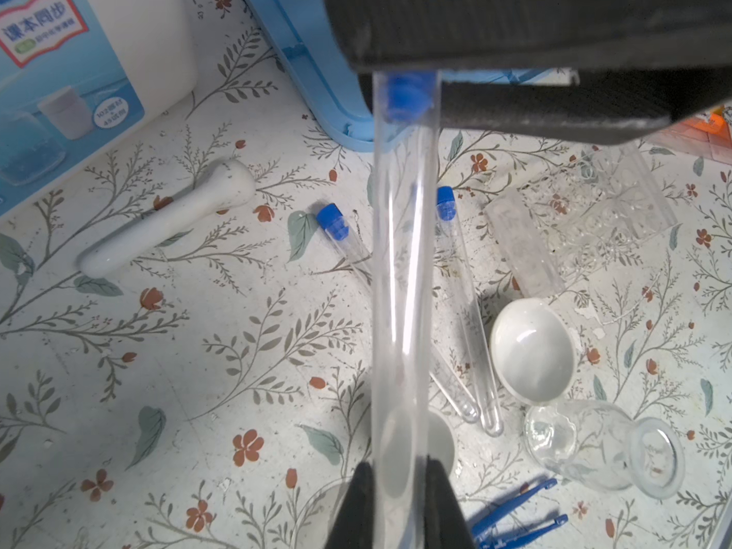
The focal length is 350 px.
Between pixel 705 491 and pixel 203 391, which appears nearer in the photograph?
pixel 203 391

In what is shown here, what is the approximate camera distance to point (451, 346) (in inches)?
9.12

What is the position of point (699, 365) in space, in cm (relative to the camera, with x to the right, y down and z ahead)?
(28.3, 7.2, 26.7)

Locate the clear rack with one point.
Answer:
(598,209)

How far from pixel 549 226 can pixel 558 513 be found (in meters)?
0.194

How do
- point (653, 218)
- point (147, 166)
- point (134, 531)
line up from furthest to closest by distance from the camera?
1. point (653, 218)
2. point (147, 166)
3. point (134, 531)

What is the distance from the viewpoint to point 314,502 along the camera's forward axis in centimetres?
19.5

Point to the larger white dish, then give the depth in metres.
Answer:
[533,353], 0.230 metres

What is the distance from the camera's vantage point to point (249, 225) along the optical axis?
0.226m

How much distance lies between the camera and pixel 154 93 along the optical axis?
0.209 meters

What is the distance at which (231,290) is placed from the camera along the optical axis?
0.705ft

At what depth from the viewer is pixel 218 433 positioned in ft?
0.641

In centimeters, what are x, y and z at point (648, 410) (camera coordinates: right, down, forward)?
(22.1, 9.9, 24.9)

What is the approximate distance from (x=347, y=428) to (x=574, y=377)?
15.1 cm

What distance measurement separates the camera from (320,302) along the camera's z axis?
22.3cm

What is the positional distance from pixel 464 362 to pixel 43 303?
0.786 feet

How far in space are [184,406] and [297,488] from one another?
75 mm

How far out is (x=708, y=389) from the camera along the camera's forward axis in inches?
10.37

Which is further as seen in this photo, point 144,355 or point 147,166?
point 147,166
